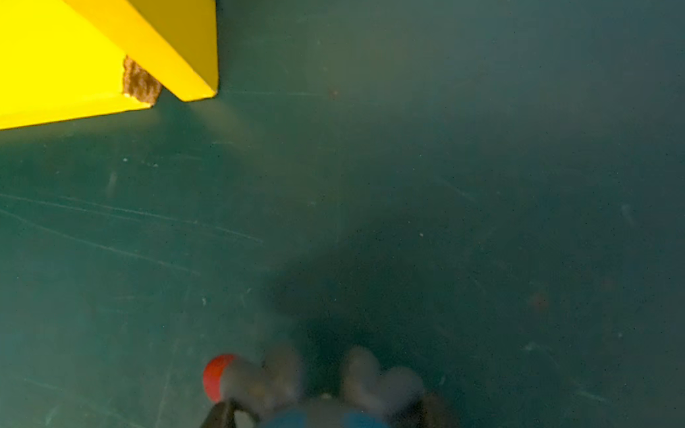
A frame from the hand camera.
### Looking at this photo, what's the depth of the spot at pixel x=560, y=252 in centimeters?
I'd estimate 12.4 centimeters.

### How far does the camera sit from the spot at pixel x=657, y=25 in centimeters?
Around 12.9 centimeters.

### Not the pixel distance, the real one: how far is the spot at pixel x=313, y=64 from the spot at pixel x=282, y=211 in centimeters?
The distance is about 4.3 centimeters.

